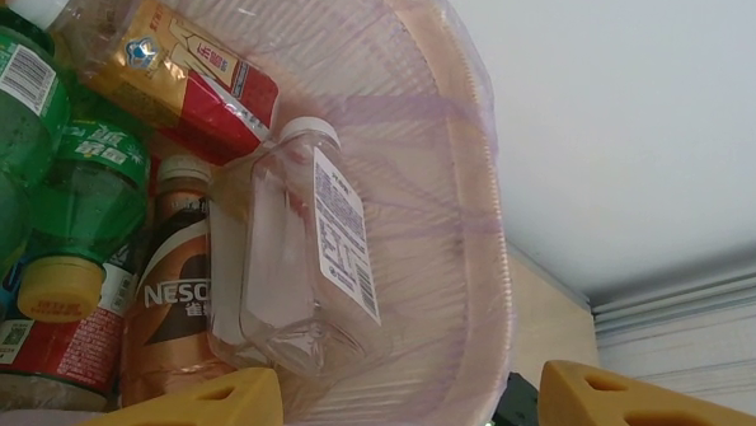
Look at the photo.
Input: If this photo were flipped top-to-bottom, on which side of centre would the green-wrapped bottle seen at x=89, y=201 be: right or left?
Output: Left.
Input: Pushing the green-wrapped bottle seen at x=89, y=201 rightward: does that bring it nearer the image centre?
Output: Yes.
